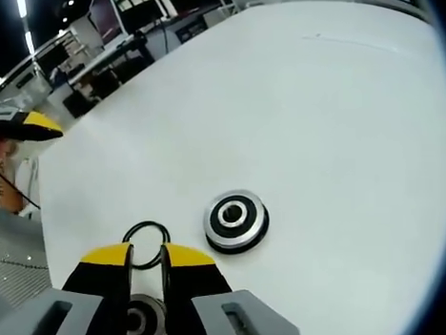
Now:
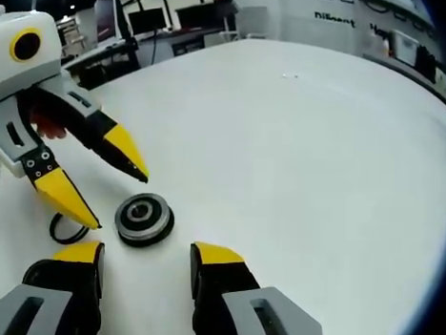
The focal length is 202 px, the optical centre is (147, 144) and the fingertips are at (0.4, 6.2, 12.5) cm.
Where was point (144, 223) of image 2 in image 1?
[238, 228]
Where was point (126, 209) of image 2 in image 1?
[216, 211]
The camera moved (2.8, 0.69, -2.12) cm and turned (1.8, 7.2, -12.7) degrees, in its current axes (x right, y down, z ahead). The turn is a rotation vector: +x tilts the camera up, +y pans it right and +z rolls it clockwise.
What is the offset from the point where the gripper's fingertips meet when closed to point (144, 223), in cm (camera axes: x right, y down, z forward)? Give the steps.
Same point in image 1: (238, 228)
Lens distortion: too large to triangulate
Depth ≈ 13.4 cm
Right of the camera ≈ -0.2 cm
Down from the camera ≈ 5.6 cm
From the fingertips = (right, down, depth) − fingertips = (-0.2, 5.6, 13.4) − (0.4, 6.2, 12.5) = (-0.6, -0.6, 0.9) cm
Would closing now pinch that exact spot? maybe
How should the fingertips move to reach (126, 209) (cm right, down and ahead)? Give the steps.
Same point in image 1: (216, 211)
Lens distortion: too large to triangulate
Depth ≈ 14.8 cm
Right of the camera ≈ -1.6 cm
Down from the camera ≈ 5.0 cm
From the fingertips = (right, down, depth) − fingertips = (-1.6, 5.0, 14.8) − (0.4, 6.2, 12.5) = (-2.0, -1.2, 2.3) cm
Would closing now pinch that exact spot? no
